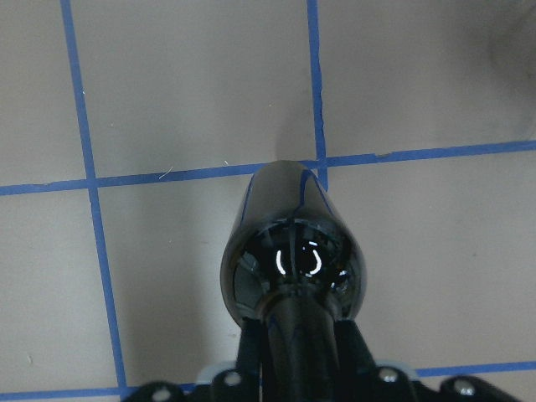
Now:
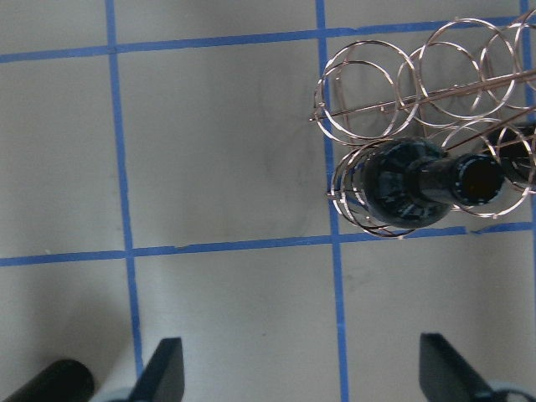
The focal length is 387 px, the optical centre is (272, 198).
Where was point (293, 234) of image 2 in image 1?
[516, 137]
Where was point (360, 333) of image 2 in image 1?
out of view
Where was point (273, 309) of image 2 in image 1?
[487, 225]
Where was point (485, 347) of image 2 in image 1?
out of view
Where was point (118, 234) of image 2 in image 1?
[311, 139]
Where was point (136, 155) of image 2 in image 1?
[332, 45]
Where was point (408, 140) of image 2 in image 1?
out of view
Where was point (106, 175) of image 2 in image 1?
[297, 70]
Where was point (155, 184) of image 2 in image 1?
[354, 80]
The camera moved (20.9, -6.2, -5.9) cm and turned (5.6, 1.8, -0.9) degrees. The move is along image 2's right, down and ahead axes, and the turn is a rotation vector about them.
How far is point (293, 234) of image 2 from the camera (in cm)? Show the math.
In image 1: (516, 137)
Lens distortion: small
With the camera's turn undone = (516, 137) rotated by (-5.6, -1.8, 0.9) degrees = (498, 180)
Disparity in x = 498 - 293 = 205 px
Pixels from centre = 498 - 272 = 226 px
Depth = (focal length * move right - pixels from centre * move ahead) / disparity = (387 * 20.9 - 226 * (-5.9)) / 205 = (8088.3 - (-1333.4)) / 205 = 9421.7 / 205 = 46.0 cm
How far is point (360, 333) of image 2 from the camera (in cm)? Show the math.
In image 1: out of view, so can't triangulate
Depth by eye: about 46.3 cm
